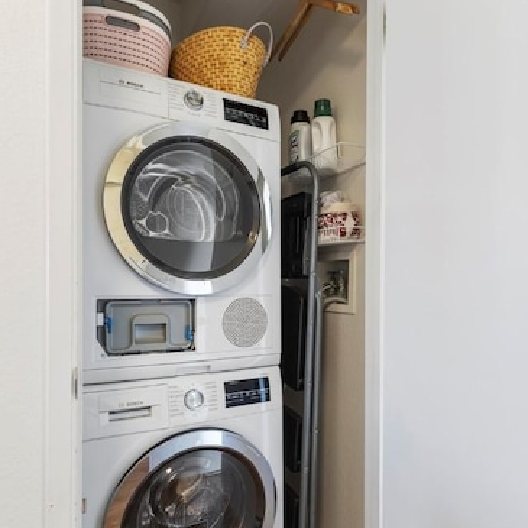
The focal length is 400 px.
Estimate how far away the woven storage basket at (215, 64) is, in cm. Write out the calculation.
Opposite edges: (171, 59), (270, 59)
True size ≈ 30.8 cm
Size in pixels = 270 - 171 = 99 px
Depth = focal length * true size / size in pixels = 400 * 30.8 / 99 = 124.4 cm
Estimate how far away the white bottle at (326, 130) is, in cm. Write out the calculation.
Opposite edges: (323, 98), (325, 170)
True size ≈ 24.7 cm
Size in pixels = sqrt((325 - 323)^2 + (170 - 98)^2) = 72 px
Depth = focal length * true size / size in pixels = 400 * 24.7 / 72 = 137.2 cm
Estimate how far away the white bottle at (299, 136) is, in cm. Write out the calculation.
Opposite edges: (299, 109), (299, 161)
True size ≈ 18.7 cm
Size in pixels = 161 - 109 = 52 px
Depth = focal length * true size / size in pixels = 400 * 18.7 / 52 = 143.8 cm
